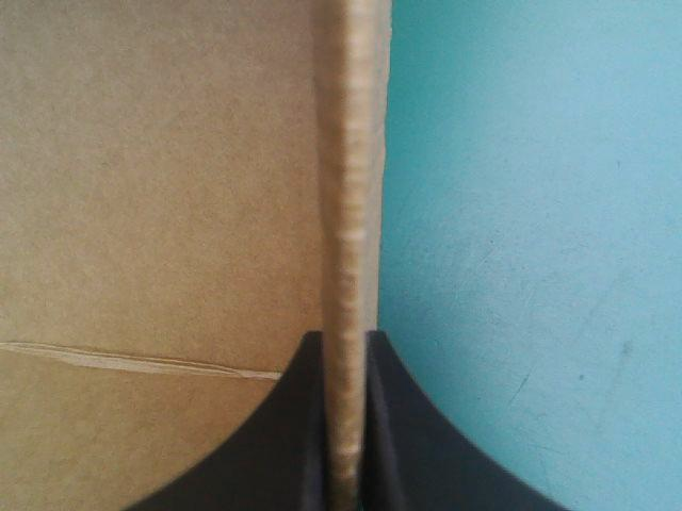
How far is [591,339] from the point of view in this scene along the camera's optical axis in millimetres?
384

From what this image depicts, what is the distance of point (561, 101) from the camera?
0.453 m

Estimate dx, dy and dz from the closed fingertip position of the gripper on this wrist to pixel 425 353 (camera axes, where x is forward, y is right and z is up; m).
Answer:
(0.285, 0.065, -0.063)

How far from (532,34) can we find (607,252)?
0.700ft

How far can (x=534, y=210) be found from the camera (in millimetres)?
426

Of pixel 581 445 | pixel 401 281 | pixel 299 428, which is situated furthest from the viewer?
pixel 401 281

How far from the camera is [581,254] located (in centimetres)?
40.6

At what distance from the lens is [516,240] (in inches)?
16.58

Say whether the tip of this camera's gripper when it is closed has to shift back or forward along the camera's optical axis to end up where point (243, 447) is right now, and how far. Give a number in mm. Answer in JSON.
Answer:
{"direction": "back", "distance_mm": 48}

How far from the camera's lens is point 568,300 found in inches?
15.61

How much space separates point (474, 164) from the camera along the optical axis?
0.451m

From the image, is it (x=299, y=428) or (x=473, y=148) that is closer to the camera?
(x=299, y=428)

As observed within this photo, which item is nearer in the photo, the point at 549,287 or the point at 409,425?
the point at 409,425

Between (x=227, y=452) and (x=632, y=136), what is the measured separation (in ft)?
1.473

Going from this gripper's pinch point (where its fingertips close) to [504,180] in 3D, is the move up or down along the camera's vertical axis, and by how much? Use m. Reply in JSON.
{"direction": "up", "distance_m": 0.074}

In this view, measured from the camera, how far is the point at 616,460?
1.166 ft

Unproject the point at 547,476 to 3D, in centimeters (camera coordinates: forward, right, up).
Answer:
(36.1, 14.1, -16.7)

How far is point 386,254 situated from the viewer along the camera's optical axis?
44.2 cm

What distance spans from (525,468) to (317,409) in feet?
1.108

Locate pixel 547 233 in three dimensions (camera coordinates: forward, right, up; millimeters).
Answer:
(417, 164, -2)

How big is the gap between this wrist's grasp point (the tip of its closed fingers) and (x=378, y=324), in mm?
304

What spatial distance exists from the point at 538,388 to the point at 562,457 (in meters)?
0.046

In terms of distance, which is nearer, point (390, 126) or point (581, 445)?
point (581, 445)

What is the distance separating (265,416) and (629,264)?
386 millimetres

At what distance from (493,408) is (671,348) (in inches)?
5.09

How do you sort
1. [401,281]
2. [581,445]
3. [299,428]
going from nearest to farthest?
1. [299,428]
2. [581,445]
3. [401,281]

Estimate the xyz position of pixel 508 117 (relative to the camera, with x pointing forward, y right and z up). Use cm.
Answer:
(45.9, 14.7, 9.8)
